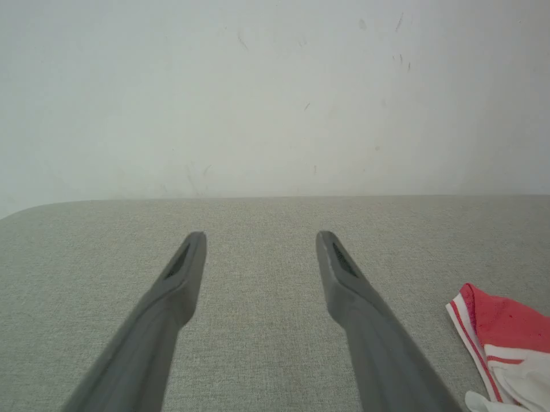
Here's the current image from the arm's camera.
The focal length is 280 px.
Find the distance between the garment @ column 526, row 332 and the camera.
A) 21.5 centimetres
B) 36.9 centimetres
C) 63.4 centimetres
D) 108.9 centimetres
A)
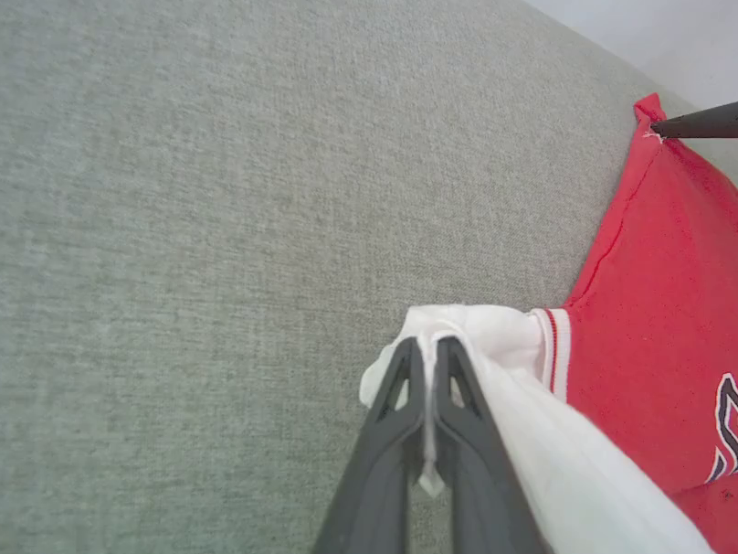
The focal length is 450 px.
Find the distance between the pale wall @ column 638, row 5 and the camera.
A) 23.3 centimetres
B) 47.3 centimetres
B)
